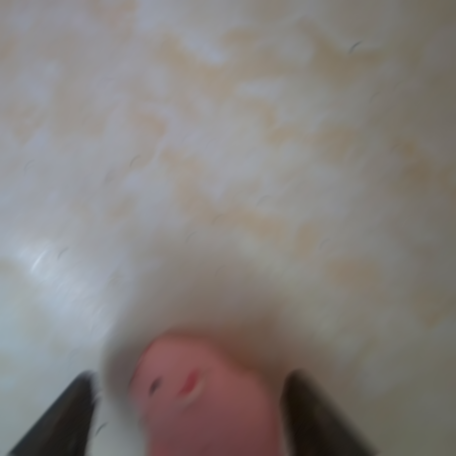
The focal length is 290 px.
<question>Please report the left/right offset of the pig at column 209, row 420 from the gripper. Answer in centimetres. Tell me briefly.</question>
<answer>Just about 0.7 centimeters to the right.</answer>
